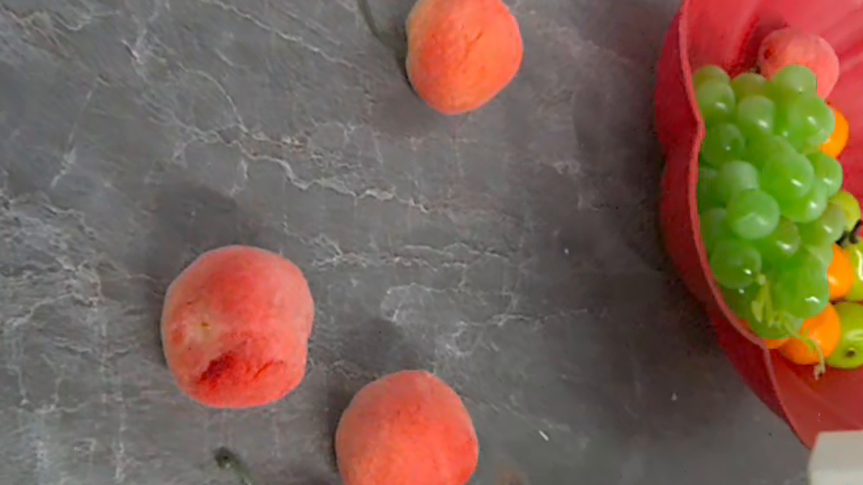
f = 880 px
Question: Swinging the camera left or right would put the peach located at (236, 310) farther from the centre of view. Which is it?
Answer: right

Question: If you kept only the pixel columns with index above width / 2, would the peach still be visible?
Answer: no

